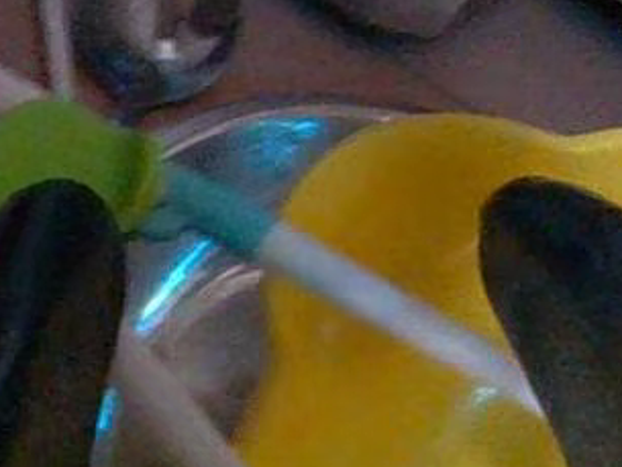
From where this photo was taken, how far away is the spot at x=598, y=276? Around 82 mm.
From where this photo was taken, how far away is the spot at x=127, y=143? Around 127 mm.
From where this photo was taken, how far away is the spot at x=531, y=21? Around 305 mm.
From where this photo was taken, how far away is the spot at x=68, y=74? Around 192 mm.
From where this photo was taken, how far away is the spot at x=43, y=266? Around 79 mm.
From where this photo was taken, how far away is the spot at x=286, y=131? Around 208 mm.
